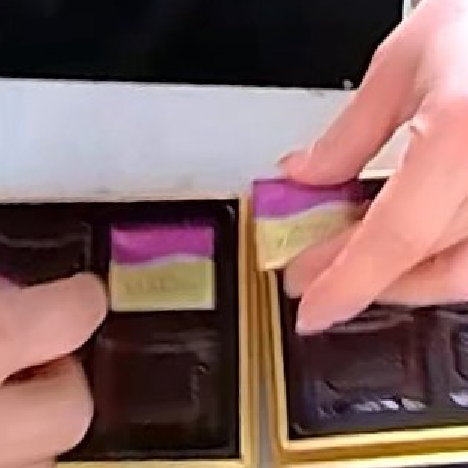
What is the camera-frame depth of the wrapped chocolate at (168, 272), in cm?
33.5
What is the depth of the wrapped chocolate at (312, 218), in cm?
30.8
